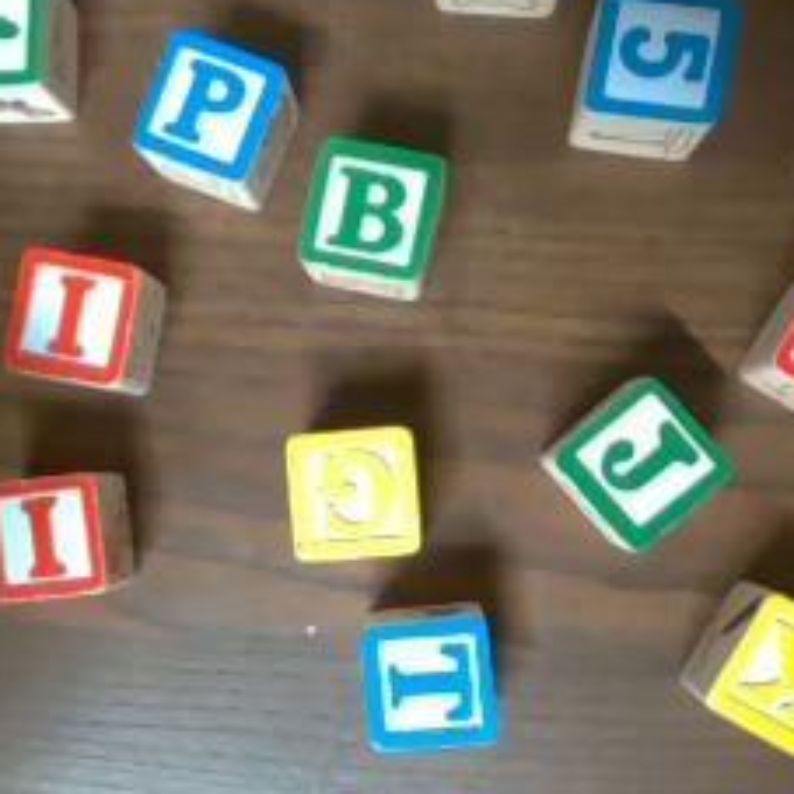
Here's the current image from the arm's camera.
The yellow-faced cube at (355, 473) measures 3 centimeters across.
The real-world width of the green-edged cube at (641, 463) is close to 3 centimeters.
